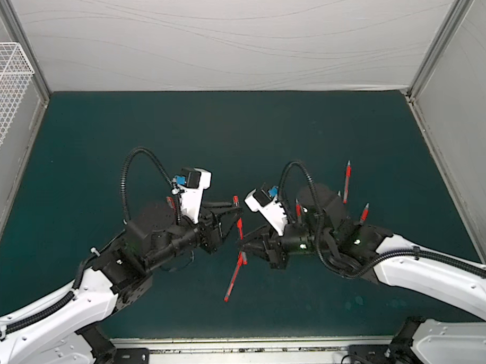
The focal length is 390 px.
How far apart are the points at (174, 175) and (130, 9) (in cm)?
56.9
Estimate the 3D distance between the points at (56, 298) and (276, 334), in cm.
47.7
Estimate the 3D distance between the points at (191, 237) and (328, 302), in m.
0.374
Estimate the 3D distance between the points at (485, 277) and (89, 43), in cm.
104.3
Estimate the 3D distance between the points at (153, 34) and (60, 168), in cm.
44.9
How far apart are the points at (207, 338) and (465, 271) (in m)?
0.512
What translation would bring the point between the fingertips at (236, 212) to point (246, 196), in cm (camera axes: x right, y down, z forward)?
1.8, -3.4, -2.3
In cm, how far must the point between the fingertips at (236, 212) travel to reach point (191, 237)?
12.0
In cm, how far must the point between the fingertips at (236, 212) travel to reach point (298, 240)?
12.9
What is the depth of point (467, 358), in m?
0.557
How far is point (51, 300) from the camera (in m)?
0.511
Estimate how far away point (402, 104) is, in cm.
124.7
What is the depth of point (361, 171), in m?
1.054
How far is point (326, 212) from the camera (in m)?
0.622
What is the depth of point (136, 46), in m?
1.129
